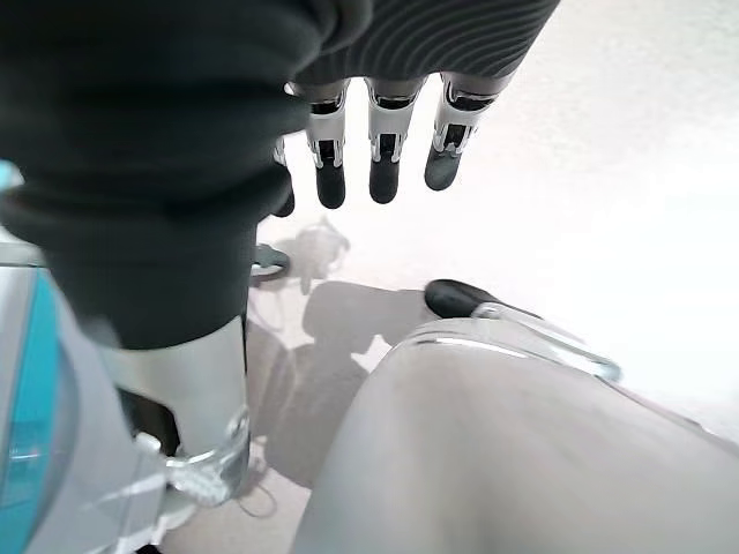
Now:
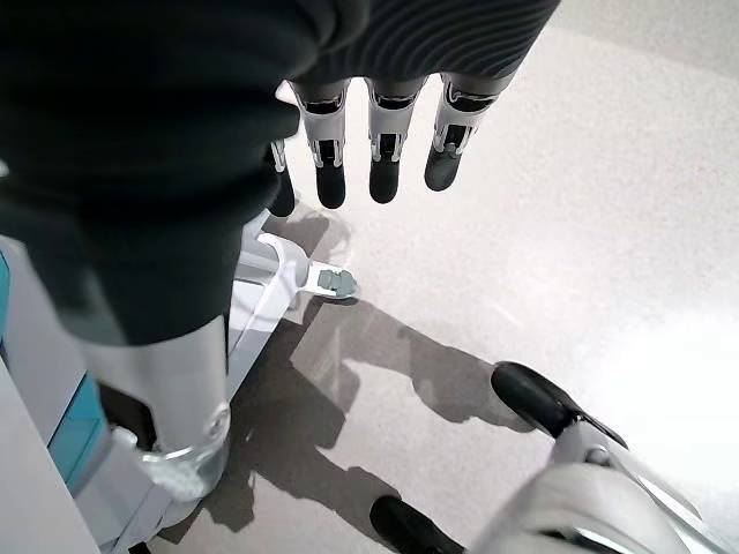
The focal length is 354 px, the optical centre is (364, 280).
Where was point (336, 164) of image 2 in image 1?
on the gripper
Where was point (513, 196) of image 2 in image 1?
hidden
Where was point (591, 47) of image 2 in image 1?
out of view
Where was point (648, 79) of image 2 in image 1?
out of view
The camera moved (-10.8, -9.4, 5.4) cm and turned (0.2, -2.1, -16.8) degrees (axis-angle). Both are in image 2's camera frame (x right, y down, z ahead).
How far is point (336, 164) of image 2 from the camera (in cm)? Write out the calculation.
Same point in image 1: it moves with the camera, so can't triangulate
Estimated depth ≈ 14.4 cm
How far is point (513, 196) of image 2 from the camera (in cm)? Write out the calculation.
Same point in image 1: hidden, so can't triangulate
Estimated depth ≈ 63.3 cm
